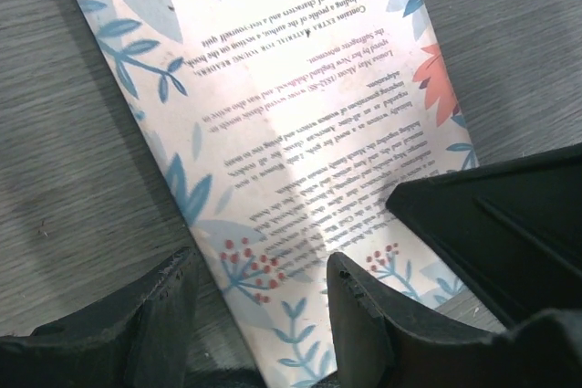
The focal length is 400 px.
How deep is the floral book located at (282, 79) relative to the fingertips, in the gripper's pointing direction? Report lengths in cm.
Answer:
5.4
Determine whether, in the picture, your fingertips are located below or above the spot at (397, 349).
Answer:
above
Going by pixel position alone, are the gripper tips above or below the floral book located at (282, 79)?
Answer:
below
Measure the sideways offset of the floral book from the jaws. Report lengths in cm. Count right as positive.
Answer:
0.8
